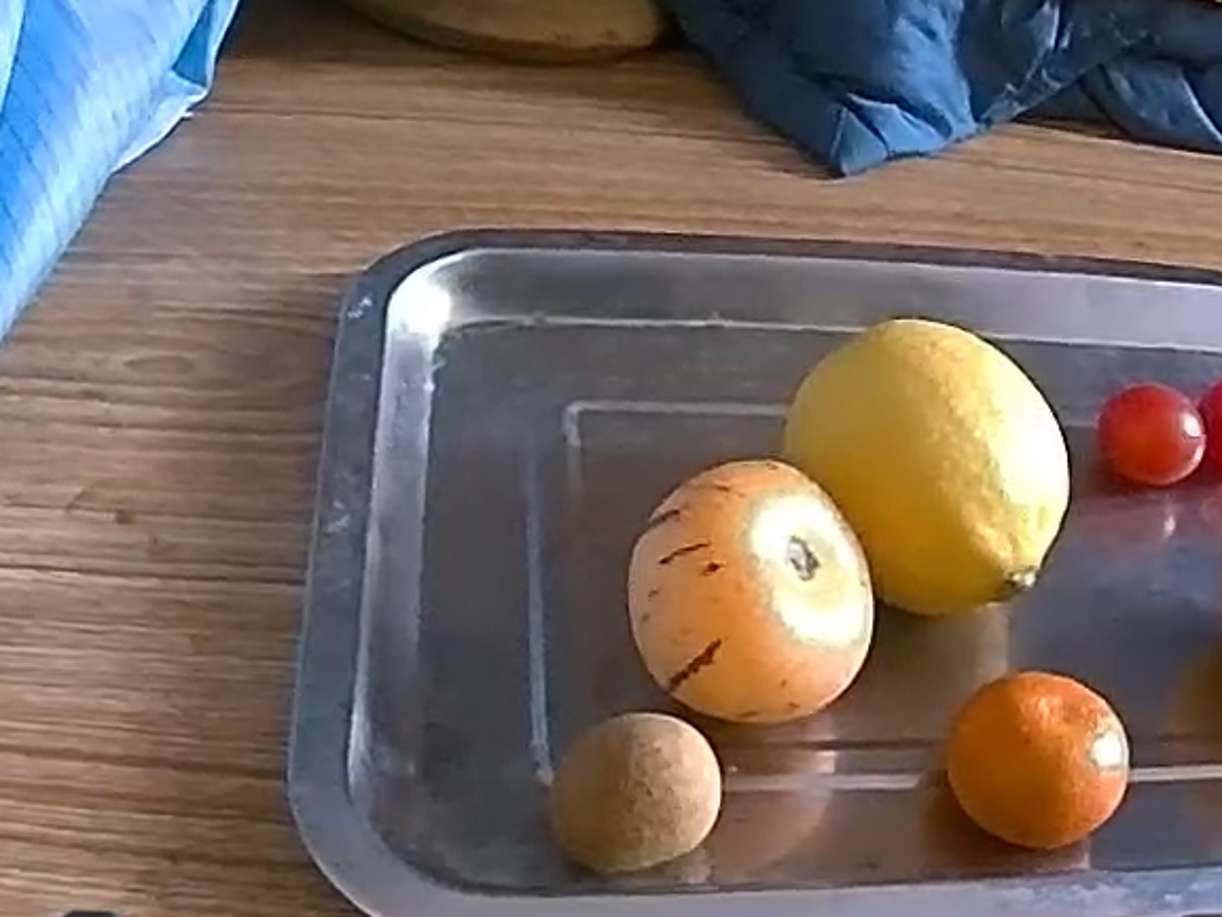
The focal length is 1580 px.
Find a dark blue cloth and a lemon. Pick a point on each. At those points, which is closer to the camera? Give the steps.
Dark blue cloth: at (860, 58), depth ≈ 46.9 cm
Lemon: at (920, 430), depth ≈ 30.4 cm
Compare the depths: 30.4 < 46.9
Closer to the camera: lemon
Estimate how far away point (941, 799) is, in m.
0.296
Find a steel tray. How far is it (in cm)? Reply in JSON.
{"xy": [519, 403], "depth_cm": 37.0}
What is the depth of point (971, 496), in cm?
30.0
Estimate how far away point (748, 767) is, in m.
0.298
